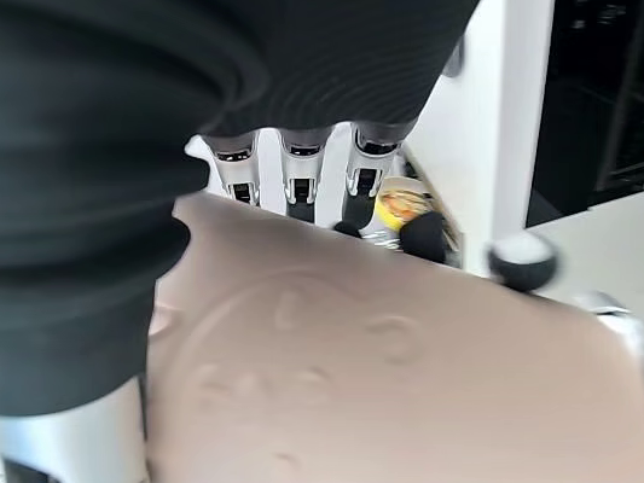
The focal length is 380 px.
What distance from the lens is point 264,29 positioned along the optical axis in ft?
0.205

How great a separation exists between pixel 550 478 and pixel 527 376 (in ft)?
0.070

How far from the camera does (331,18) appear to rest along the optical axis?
66 millimetres

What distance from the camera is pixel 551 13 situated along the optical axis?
34.5 centimetres

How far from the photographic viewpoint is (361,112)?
0.091 metres

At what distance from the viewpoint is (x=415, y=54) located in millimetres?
78

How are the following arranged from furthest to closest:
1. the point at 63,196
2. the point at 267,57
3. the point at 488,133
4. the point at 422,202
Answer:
the point at 422,202 → the point at 488,133 → the point at 267,57 → the point at 63,196

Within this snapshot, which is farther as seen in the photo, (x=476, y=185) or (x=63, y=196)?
(x=476, y=185)

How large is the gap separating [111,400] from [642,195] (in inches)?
25.28

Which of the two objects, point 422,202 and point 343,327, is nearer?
point 343,327

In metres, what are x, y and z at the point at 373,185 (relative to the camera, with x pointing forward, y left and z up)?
(0.161, -0.021, 0.022)

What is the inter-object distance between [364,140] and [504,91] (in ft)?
1.310

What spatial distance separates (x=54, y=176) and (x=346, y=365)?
0.216 ft

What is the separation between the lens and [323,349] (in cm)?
8.6

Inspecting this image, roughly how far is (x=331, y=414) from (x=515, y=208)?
0.481 meters

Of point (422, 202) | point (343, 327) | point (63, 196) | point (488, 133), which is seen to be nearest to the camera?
point (63, 196)

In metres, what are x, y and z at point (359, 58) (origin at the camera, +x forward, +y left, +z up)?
(0.075, -0.007, 0.034)

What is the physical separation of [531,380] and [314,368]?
0.050m

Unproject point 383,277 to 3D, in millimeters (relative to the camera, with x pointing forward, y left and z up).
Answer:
(98, -16, -9)

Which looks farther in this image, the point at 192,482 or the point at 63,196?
the point at 192,482

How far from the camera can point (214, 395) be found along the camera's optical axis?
0.077 metres

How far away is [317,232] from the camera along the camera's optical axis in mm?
102

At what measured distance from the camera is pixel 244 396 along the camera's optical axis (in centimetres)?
7.8
